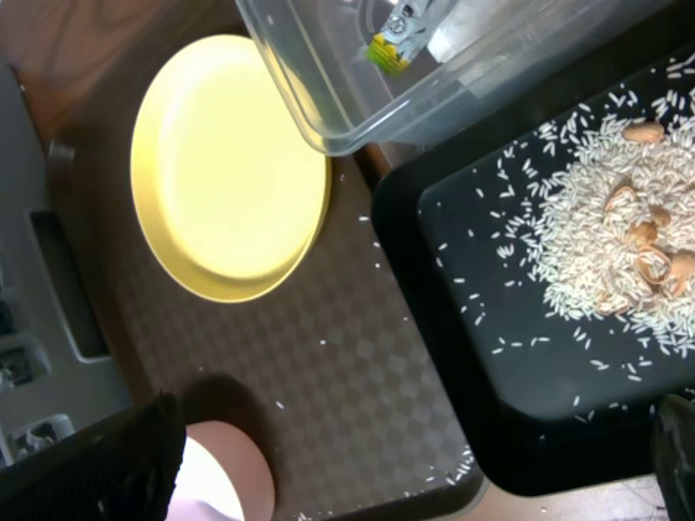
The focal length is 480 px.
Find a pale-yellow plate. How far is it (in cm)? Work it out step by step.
Position in the image: (231, 177)
Edges: (157, 75), (285, 277)
Size in pixels = sqrt((285 - 157)**2 + (277 - 75)**2) = 239 px
True size ~ 17.8 cm
Depth = focal length * true size / size in pixels = 480 * 17.8 / 239 = 35.7 cm
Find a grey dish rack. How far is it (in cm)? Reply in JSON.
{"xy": [29, 363], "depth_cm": 37.9}
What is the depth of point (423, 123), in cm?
22.3
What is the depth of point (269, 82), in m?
0.327
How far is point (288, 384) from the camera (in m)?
0.351
